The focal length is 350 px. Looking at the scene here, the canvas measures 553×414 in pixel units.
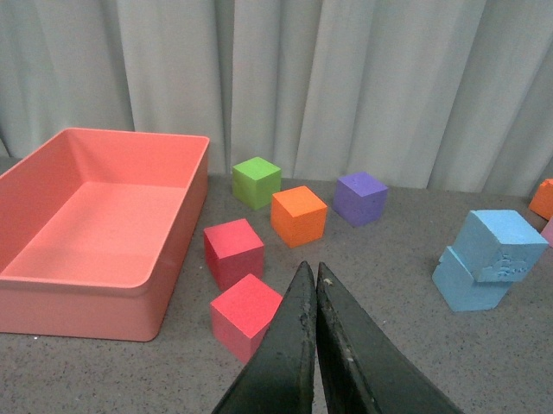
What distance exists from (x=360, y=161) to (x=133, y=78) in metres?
0.436

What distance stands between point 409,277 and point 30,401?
1.492ft

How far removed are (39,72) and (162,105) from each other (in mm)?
220

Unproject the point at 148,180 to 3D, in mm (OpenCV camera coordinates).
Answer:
(-229, -56, 617)

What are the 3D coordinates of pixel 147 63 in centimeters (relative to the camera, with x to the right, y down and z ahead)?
(-21.3, -24.7, 56.8)

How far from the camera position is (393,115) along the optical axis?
600 millimetres

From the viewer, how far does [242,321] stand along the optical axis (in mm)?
334

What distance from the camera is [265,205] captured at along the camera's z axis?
0.598 metres

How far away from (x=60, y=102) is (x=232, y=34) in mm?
339

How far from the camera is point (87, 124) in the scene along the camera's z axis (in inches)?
24.62

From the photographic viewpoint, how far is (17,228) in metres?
0.463

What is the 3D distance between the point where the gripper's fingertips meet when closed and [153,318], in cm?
30.1

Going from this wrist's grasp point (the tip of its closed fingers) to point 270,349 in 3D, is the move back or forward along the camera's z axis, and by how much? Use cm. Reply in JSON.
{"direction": "back", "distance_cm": 3.6}

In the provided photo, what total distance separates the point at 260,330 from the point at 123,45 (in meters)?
0.502

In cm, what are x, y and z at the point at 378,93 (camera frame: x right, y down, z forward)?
(17.5, -20.3, 58.9)

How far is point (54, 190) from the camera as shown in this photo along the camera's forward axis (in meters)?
0.539

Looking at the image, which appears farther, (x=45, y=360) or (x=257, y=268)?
(x=257, y=268)

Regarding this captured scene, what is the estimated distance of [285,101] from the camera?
0.613 meters

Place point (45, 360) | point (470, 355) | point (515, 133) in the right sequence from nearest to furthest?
point (45, 360) → point (470, 355) → point (515, 133)

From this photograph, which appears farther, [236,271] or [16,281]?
[236,271]

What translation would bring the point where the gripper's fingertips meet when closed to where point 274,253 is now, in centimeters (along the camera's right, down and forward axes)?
(-1.3, 4.1, 40.1)

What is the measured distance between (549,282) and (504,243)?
217mm

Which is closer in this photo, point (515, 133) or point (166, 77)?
point (166, 77)

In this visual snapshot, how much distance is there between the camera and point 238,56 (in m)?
0.537

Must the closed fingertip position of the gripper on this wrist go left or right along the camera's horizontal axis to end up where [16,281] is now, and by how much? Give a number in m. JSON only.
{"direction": "left", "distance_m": 0.244}

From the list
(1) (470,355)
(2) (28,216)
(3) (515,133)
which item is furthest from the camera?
(3) (515,133)

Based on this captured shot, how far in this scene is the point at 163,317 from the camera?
15.37 inches
